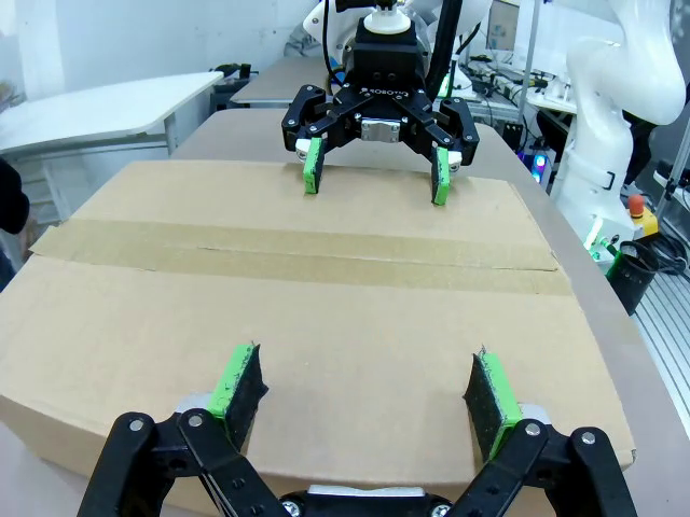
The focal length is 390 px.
The range from the camera to the spot at <362, 198> is 10.6 inches.
The spot at <179, 337> has a depth from the camera of 6.4 inches.
The z-distance from the camera to the spot at <552, 369> is 6.1 inches.
Between the spot at <168, 240> and the spot at <242, 33>, the greater distance from the camera belongs to the spot at <242, 33>.
Going straight from the spot at <451, 372> to the spot at <179, 337> covers 4.7 inches.
The spot at <220, 44> has a depth from the camera of 108.9 inches.
A straight line from the spot at <242, 33> to the spot at <168, 240> would be 126.3 inches long.
